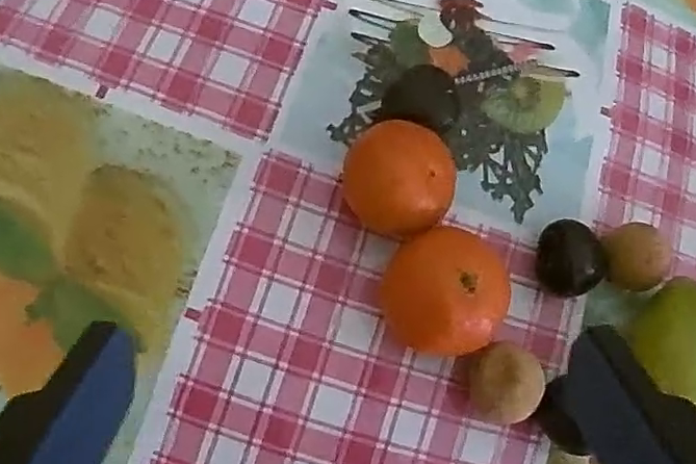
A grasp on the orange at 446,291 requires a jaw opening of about four centimetres.
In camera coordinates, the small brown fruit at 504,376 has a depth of eighteen centimetres.
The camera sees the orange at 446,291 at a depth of eighteen centimetres.
